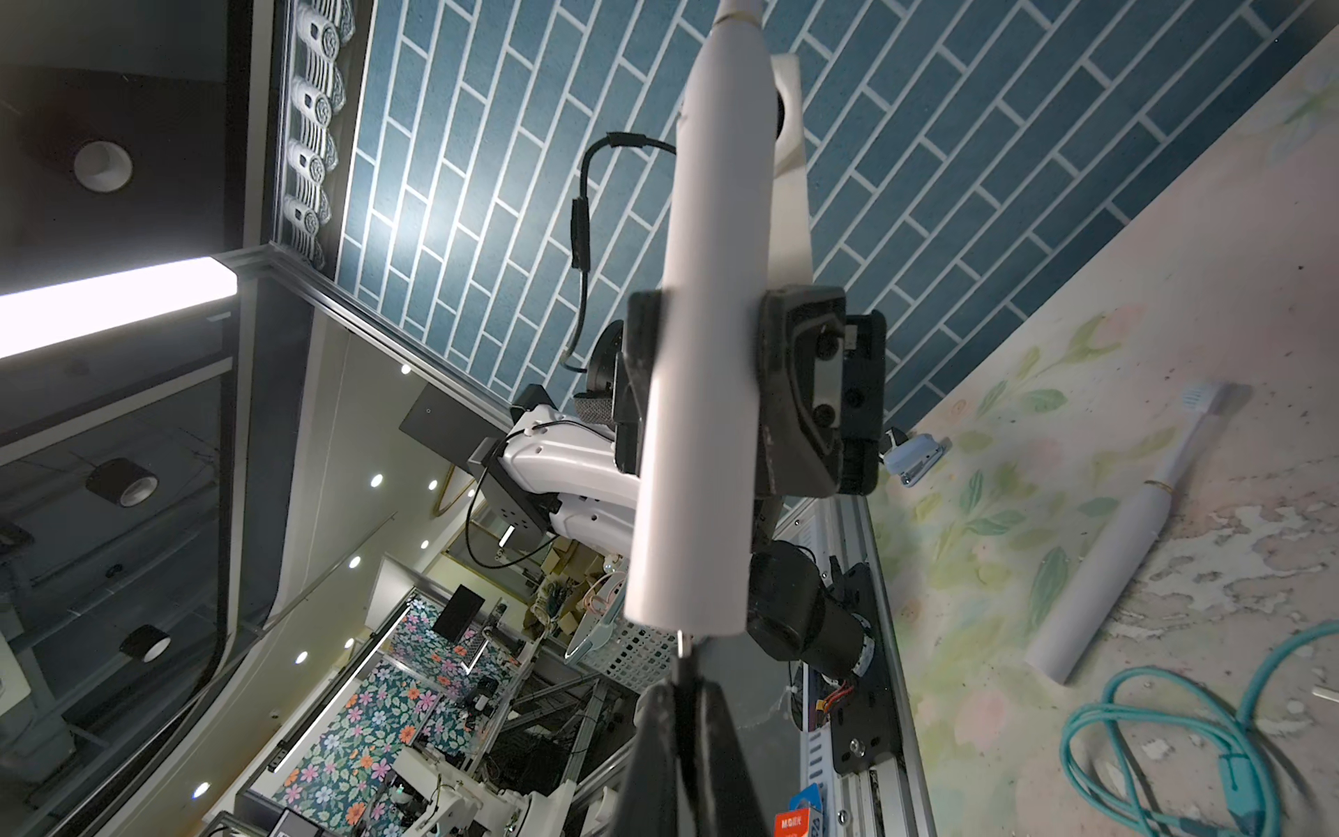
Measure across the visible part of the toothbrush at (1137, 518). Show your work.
Actual size ≈ 22.1 cm
Opposite edges: (1043, 673), (1221, 382)
Size in the image = √((1221 − 1043)² + (673 − 382)²) = 341 px
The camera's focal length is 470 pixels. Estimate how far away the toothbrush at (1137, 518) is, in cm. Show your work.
Distance = focal length × actual size ÷ size in the image = 470 × 22.1 ÷ 341 = 30.5 cm
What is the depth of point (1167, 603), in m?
0.277
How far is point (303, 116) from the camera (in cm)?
63.8
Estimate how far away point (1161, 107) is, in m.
0.461
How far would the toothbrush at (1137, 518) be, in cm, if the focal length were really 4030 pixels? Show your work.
Distance = focal length × actual size ÷ size in the image = 4030 × 22.1 ÷ 341 = 261.2 cm
